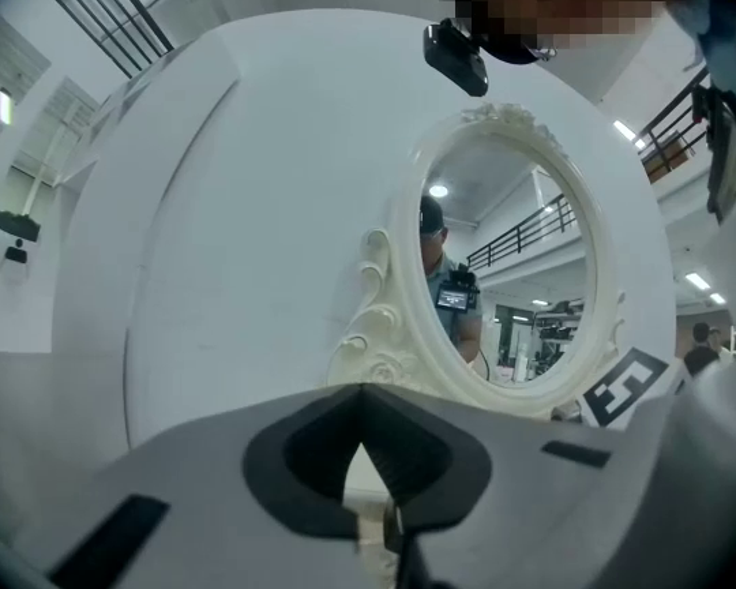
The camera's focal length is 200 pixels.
real distance the point at x=203, y=316 to the point at x=320, y=228 - 31.9 cm
depth at the point at x=394, y=225 - 31.2 cm
measured depth of the point at x=209, y=327 - 36.6 cm
